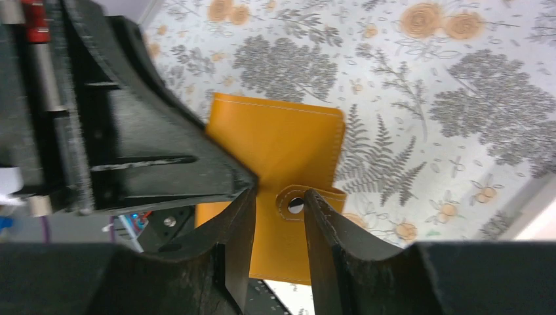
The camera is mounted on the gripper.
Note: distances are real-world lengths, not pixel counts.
The vector from point (501, 119) to point (38, 100) has a length of 0.34 m.
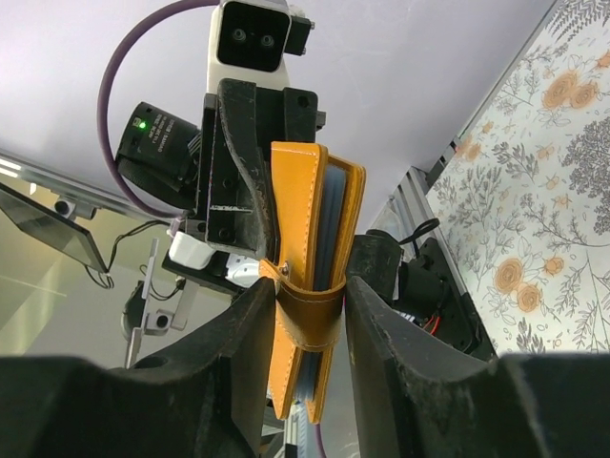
The vector from point (595, 284) to point (283, 96) has a length of 0.30 m.
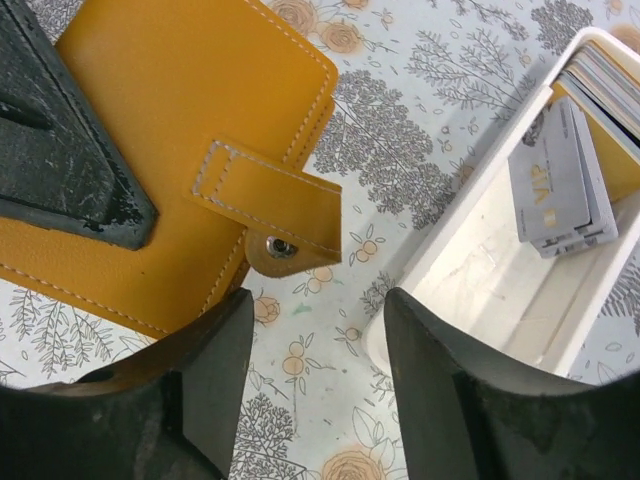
The vector from point (256, 85) to point (178, 59) has a length of 0.02 m.
